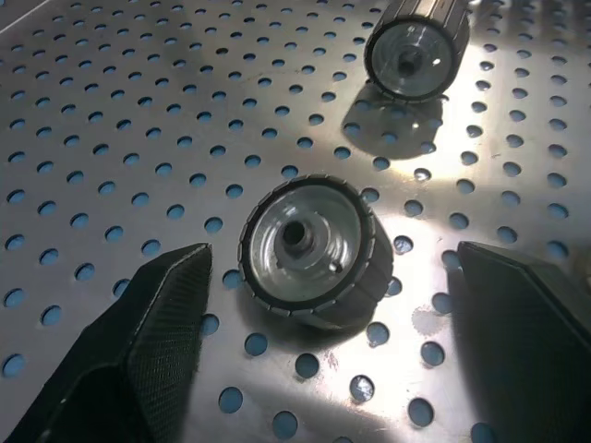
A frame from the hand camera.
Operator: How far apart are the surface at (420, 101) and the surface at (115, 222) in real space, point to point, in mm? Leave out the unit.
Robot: 121
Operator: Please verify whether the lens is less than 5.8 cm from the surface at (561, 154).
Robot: Nope
